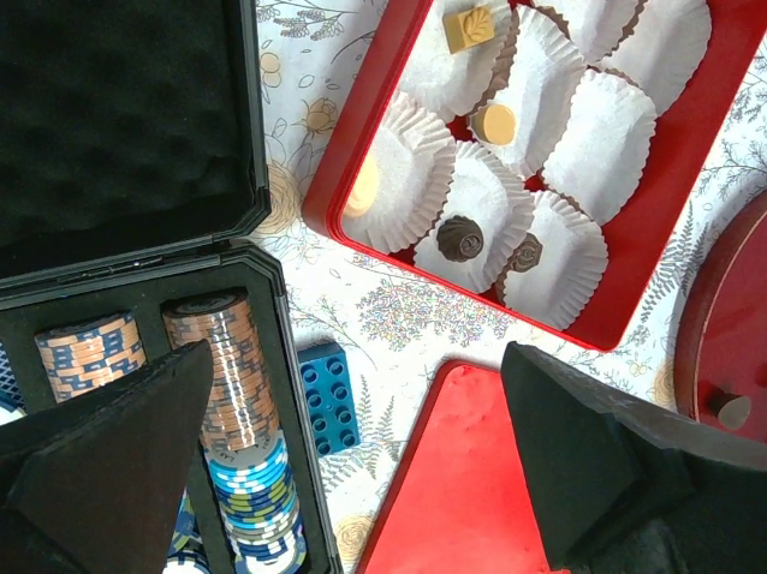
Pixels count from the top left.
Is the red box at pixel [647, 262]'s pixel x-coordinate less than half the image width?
no

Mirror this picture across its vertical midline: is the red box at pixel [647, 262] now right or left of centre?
left

